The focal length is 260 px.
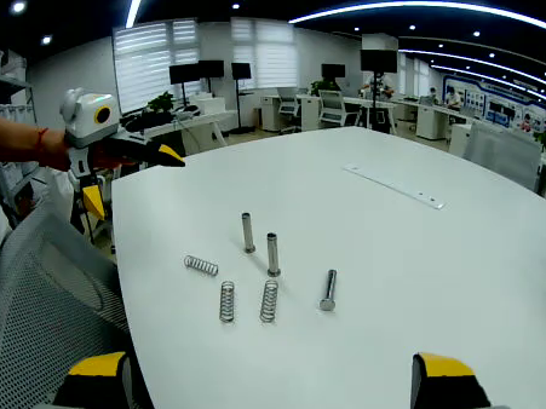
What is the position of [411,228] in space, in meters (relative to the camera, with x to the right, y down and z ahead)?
(0.242, 0.035, 0.400)

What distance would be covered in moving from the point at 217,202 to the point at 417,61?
8162 millimetres

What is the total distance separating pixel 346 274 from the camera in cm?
31.2

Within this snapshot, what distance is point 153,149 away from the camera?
0.344 meters

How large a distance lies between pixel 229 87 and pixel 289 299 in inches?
201.27

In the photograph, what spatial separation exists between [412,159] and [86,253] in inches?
36.51

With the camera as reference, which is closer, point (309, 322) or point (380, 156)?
point (309, 322)

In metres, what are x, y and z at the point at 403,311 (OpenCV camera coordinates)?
(0.151, 0.118, 0.246)

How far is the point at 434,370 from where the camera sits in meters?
0.067

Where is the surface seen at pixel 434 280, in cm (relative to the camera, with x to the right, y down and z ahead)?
(21.8, 9.5, 28.3)

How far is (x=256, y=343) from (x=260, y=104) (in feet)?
16.801

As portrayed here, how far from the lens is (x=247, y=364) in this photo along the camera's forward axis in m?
0.204

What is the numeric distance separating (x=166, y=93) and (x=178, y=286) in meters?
3.270

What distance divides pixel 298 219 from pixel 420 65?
8.258 metres

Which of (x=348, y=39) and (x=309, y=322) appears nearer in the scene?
(x=309, y=322)

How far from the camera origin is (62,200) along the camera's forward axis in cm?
133.7

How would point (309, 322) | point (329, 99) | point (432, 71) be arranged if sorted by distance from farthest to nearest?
point (432, 71) → point (329, 99) → point (309, 322)

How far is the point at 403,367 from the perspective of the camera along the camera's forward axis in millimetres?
183

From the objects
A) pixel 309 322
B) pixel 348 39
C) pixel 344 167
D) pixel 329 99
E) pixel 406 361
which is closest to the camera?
pixel 406 361

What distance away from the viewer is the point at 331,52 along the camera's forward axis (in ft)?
17.828

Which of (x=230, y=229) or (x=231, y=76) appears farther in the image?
(x=231, y=76)

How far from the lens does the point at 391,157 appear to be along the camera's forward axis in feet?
2.553

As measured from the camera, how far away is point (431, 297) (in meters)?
0.259
